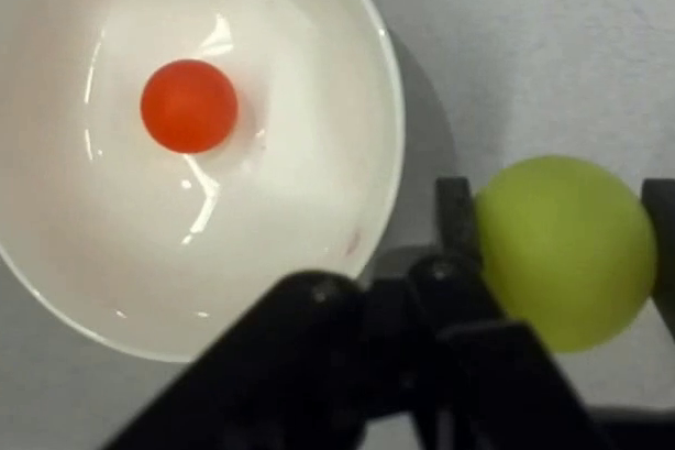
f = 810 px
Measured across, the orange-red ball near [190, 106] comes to 39 millimetres.
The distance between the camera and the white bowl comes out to 341 millimetres.
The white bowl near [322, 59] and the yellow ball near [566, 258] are 207 millimetres apart.
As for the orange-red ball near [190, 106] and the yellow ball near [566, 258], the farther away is the orange-red ball.
